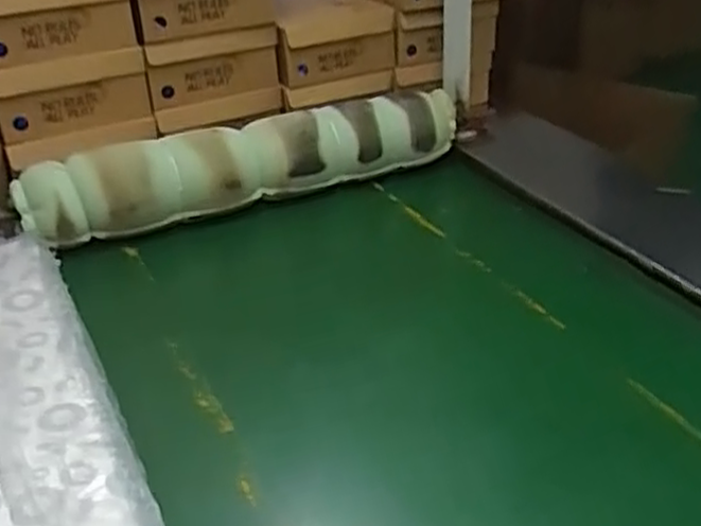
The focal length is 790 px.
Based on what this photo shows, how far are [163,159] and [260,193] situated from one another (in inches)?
6.84

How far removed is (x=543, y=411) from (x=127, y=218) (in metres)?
0.76

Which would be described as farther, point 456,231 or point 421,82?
point 421,82

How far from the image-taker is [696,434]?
2.779 ft

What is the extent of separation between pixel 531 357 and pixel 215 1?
2.941 ft

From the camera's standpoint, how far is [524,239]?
4.028 feet

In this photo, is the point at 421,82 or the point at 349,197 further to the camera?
the point at 421,82

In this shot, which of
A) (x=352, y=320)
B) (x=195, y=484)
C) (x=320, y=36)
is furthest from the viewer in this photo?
(x=320, y=36)

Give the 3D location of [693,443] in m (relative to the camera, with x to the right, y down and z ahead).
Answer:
(0.368, 0.194, 0.838)

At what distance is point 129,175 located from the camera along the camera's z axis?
4.476 feet

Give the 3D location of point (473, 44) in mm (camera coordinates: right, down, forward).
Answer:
(267, -475, 1710)

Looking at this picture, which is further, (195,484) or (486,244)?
(486,244)

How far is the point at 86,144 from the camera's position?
1.43m

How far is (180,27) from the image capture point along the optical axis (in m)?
1.46

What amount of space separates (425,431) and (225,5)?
35.90 inches

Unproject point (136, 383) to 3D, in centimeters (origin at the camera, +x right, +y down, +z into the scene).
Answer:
(-28.0, 15.8, 104.8)

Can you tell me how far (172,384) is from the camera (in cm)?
101.8

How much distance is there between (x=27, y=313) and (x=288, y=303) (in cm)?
37.6

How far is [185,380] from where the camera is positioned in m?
1.01

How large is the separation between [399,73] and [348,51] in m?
0.12

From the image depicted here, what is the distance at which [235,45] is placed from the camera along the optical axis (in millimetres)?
1516

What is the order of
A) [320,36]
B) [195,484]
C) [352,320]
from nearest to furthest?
1. [195,484]
2. [352,320]
3. [320,36]

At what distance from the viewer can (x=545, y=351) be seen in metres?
1.00
